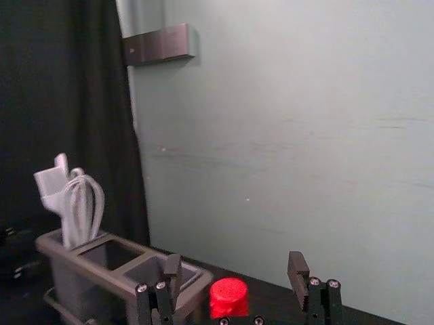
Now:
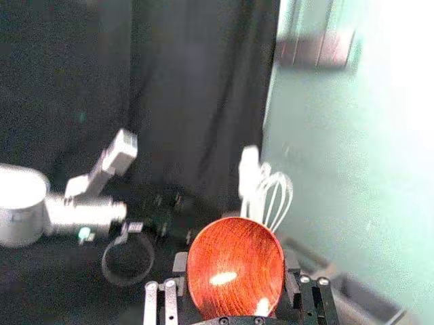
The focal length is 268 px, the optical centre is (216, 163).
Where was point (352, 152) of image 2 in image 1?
[216, 136]
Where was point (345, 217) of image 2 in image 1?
[228, 199]
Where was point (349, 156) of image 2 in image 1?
[215, 141]
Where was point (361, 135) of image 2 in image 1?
[219, 120]
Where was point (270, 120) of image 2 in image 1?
[141, 124]
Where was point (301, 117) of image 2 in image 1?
[167, 114]
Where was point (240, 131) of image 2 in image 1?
[111, 141]
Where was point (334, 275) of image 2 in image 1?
[141, 262]
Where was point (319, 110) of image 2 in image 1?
[180, 104]
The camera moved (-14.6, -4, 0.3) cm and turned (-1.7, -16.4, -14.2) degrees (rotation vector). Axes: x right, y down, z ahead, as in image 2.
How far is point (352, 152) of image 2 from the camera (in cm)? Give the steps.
Same point in image 1: (216, 136)
Lens distortion: small
Without the rotation = (216, 136) rotated by (1.7, 16.4, 14.2) degrees = (302, 137)
Disparity in x = 302 - 352 = -50 px
Pixels from centre = 302 - 216 = 86 px
Depth = (focal length * move right - pixels from centre * move ahead) / disparity = (268 * (-14.6) - 86 * 0.3) / (-50) = (-3912.8 - 25.8) / (-50) = -3938.6 / (-50) = 78.8 cm
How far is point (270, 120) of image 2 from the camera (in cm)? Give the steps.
Same point in image 1: (141, 124)
Lens distortion: small
Without the rotation = (141, 124) rotated by (1.7, 16.4, 14.2) degrees = (231, 110)
Disparity in x = 231 - 270 = -39 px
Pixels from centre = 231 - 216 = 15 px
Depth = (focal length * move right - pixels from centre * move ahead) / disparity = (268 * (-14.6) - 15 * 0.3) / (-39) = (-3912.8 - 4.5) / (-39) = -3917.3 / (-39) = 100.4 cm
